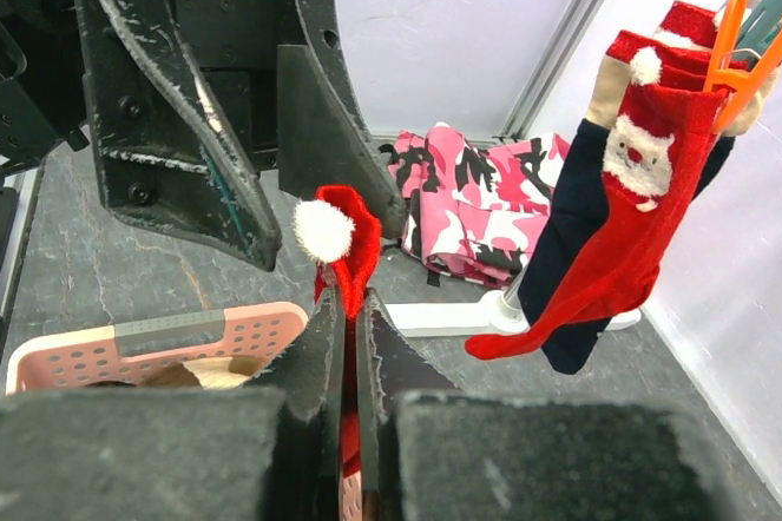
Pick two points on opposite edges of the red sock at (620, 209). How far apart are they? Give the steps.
Physical span ≈ 16.6 cm
Edges: (542, 343), (698, 77)
Span in the image = √((698 - 542)² + (343 - 77)²) = 308 px
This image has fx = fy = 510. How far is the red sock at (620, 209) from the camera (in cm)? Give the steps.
Distance from the camera = focal length · physical span / span in the image = 510 · 16.6 / 308 = 27.5 cm
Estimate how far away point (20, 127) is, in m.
0.267
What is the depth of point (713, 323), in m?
0.594
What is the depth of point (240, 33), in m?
0.189
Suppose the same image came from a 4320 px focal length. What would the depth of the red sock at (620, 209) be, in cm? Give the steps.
Distance from the camera = focal length · physical span / span in the image = 4320 · 16.6 / 308 = 232.8 cm
